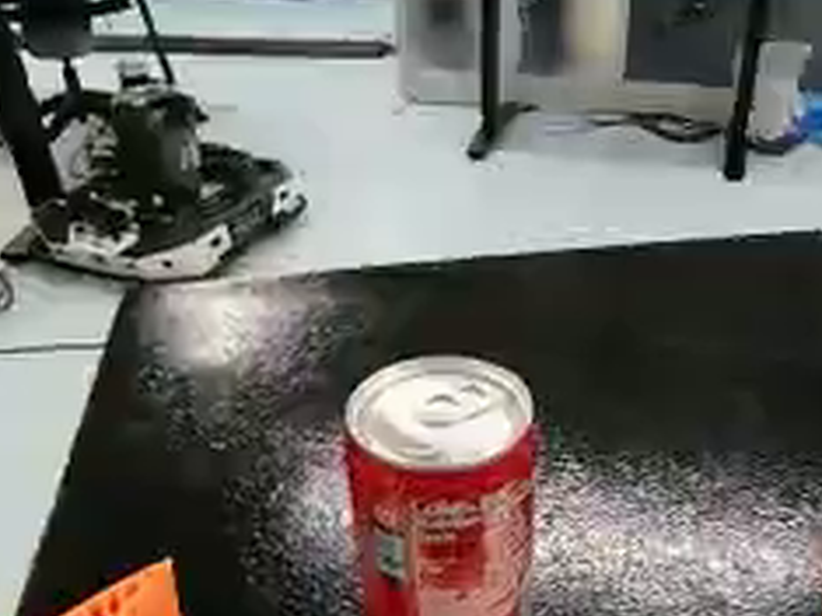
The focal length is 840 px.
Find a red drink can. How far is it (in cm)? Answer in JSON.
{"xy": [445, 544], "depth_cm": 23.8}
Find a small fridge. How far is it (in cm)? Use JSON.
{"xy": [753, 351], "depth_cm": 46.0}
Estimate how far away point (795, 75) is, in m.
2.969
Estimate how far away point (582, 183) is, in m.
2.839
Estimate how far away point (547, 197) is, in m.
2.732
